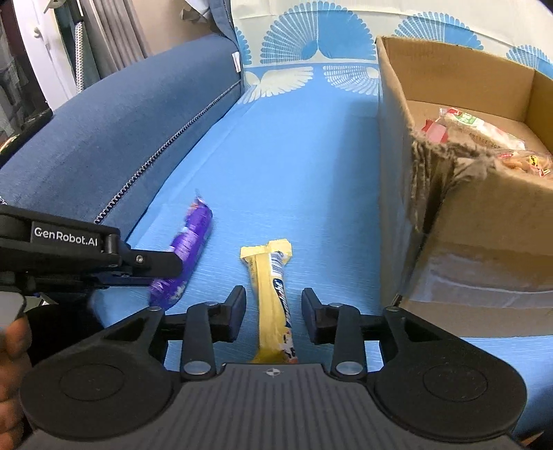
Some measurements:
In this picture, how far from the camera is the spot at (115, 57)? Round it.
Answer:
61 centimetres or so.
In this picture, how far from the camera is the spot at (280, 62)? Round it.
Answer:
53 centimetres or so.
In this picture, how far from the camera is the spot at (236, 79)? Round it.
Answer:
52 centimetres or so.
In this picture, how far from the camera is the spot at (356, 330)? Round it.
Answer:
8 centimetres or so.
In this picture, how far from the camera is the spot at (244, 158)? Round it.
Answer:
33 centimetres or so.
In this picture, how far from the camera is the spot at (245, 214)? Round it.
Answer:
26 centimetres or so.
